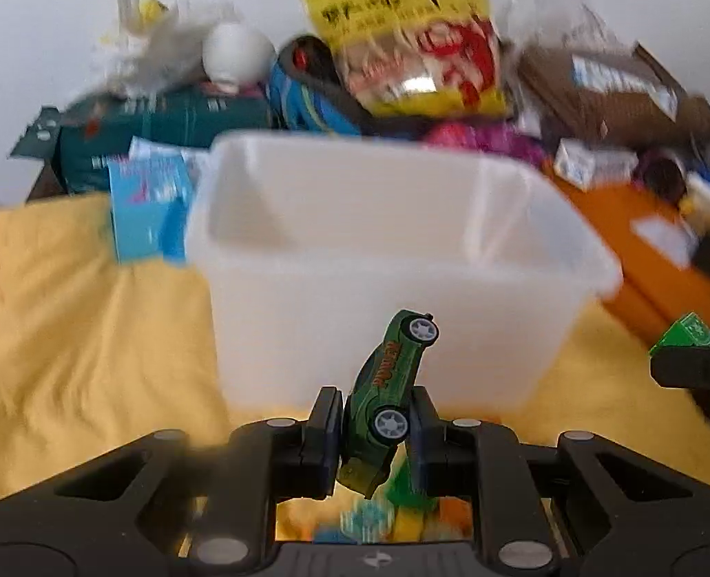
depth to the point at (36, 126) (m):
0.567
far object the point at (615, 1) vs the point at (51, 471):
point at (615, 1)
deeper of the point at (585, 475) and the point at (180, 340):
point at (180, 340)
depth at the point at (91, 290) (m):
0.399
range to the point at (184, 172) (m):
0.472
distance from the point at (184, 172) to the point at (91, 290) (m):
0.148
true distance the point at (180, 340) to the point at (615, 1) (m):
0.865
